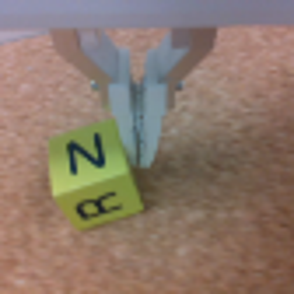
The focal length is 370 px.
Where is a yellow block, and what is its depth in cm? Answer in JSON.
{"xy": [92, 180], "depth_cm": 15.6}
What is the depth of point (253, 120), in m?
0.210
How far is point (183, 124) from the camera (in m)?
0.216
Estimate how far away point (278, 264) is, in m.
0.157
